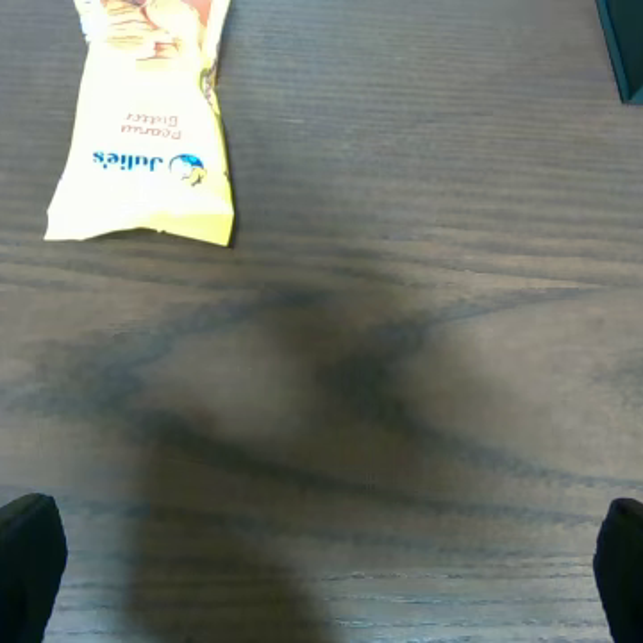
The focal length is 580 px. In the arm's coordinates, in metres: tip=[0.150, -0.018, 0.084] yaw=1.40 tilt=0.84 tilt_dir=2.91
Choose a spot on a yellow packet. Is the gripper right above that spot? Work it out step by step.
Yellow packet: pixel (145, 179)
Spot straight below the gripper: (299, 540)
Gap right in the image ≈ -0.059 m
Gap up in the image ≈ 0.120 m
Image right, in the arm's axes = (cos(yaw), sin(yaw)) = (cos(1.40), sin(1.40)) = (0.170, 0.985)
Image up, in the arm's axes = (-sin(yaw), cos(yaw)) = (-0.985, 0.170)
Move = gap right · image right + gap up · image up = -0.059 · (0.170, 0.985) + 0.120 · (-0.985, 0.170) = (-0.128, -0.038) m
Target = tip + move = (0.150, -0.018) + (-0.128, -0.038) = (0.022, -0.056) m
Distance to move = √((-0.128)² + (-0.038)²) = 0.134 m
Lined up (within 0.02 m)? 0.134 ≥ 0.02, so no
